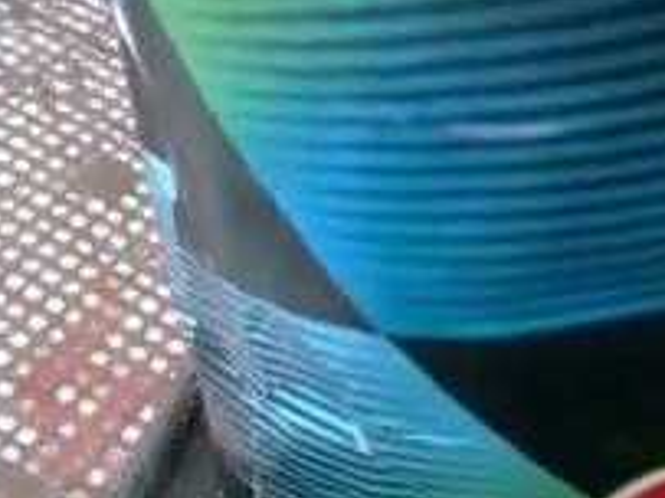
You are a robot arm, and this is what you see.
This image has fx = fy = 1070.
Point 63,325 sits forty-five centimetres from the camera.
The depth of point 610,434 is five centimetres.
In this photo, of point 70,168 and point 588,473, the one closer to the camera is point 588,473.
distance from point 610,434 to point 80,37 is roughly fifty-three centimetres
